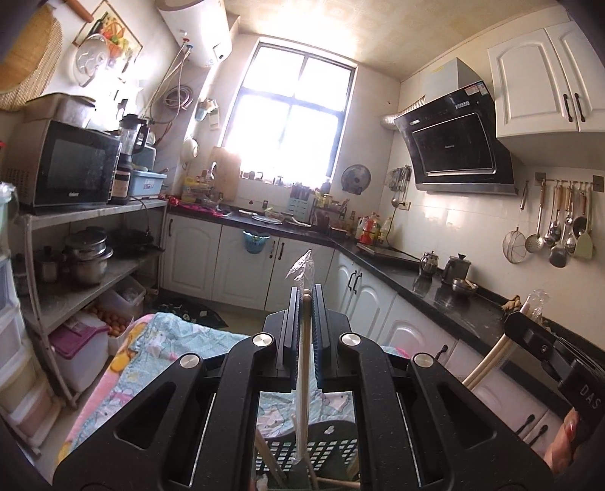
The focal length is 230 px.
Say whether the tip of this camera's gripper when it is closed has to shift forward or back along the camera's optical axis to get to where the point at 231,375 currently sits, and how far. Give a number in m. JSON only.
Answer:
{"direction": "back", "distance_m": 0.071}

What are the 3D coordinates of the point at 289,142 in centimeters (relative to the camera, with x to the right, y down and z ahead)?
(-12.3, -95.5, 212.7)

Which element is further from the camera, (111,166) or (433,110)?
(433,110)

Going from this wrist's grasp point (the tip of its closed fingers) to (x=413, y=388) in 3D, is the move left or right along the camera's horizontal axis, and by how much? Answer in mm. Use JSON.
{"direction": "right", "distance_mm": 36}

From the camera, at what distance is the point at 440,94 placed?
1.05 metres

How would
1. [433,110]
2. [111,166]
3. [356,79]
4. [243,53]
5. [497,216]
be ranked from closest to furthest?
[111,166] → [497,216] → [433,110] → [243,53] → [356,79]

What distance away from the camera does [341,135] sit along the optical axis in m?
2.16

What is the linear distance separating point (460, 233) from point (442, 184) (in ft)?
1.16

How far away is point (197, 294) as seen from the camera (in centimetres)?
159.8

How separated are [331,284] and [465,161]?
3.974 ft

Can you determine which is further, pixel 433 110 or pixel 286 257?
pixel 286 257

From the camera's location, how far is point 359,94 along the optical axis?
2.08 metres

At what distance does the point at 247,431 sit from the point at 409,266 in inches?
55.20

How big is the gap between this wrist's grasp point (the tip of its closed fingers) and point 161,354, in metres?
0.46

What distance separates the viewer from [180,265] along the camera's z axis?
1.53m

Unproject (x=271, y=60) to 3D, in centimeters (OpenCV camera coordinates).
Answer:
(-32.8, -194.6, 195.6)

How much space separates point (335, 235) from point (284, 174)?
78.0cm

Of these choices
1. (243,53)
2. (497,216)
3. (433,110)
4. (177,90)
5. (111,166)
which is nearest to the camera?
(111,166)

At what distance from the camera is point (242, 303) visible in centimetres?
167.7

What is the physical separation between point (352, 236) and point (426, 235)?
70.2cm

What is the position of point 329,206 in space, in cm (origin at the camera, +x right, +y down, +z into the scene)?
(25.1, -31.6, 211.8)

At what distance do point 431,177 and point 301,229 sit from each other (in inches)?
41.92

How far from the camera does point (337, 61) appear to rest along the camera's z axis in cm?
202.0

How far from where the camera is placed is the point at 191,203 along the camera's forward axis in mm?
1763

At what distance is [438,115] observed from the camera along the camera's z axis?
1056 mm

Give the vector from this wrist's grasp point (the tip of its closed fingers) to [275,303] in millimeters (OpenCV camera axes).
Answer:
(-205, 443, 1591)
